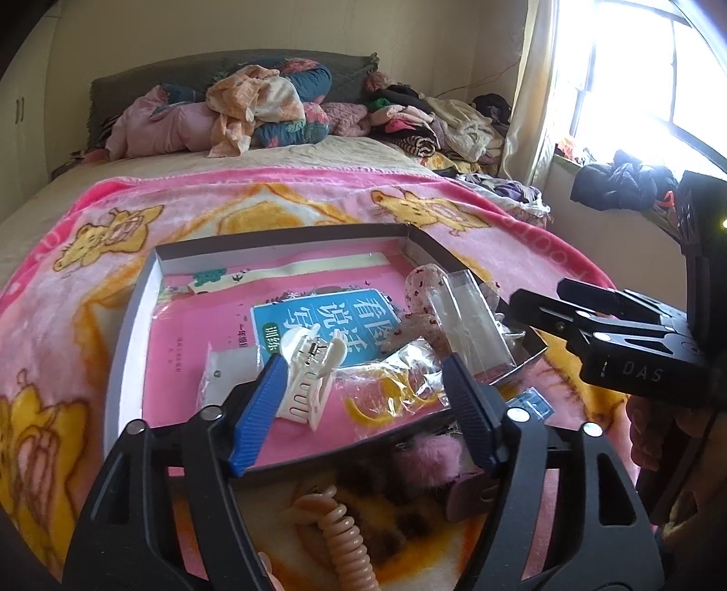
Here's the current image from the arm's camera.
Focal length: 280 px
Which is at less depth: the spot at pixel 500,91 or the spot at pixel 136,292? spot at pixel 136,292
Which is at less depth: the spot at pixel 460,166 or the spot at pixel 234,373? spot at pixel 234,373
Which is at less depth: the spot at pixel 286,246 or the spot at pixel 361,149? spot at pixel 286,246
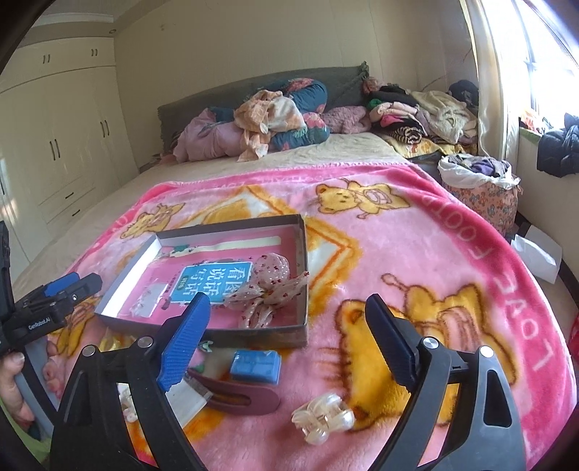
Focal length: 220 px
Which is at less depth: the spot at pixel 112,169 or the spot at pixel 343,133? spot at pixel 343,133
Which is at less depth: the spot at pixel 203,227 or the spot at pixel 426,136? spot at pixel 203,227
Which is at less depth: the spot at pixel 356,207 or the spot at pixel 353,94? spot at pixel 356,207
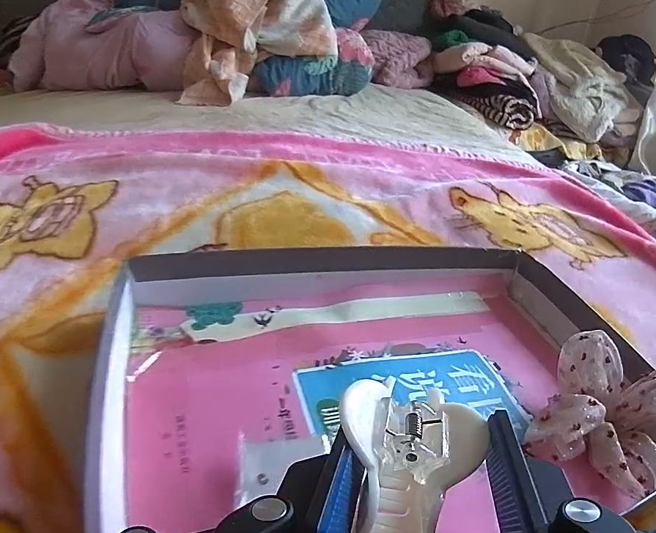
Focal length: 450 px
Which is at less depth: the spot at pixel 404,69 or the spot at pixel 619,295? spot at pixel 619,295
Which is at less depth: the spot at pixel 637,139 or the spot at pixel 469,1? spot at pixel 637,139
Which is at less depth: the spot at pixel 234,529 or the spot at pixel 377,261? spot at pixel 234,529
